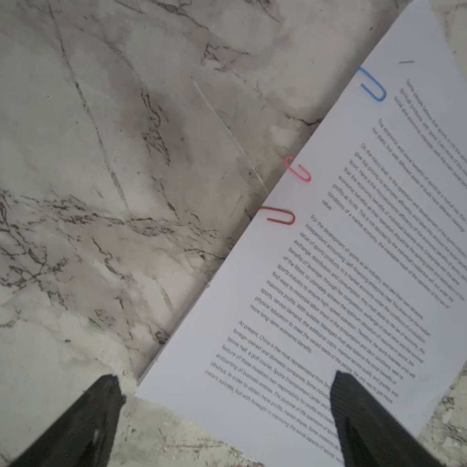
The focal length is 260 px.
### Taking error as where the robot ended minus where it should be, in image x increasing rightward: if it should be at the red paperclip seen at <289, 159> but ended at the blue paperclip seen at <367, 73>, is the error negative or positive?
positive

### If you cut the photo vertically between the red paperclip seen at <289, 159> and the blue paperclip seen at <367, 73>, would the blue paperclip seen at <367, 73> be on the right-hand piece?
yes

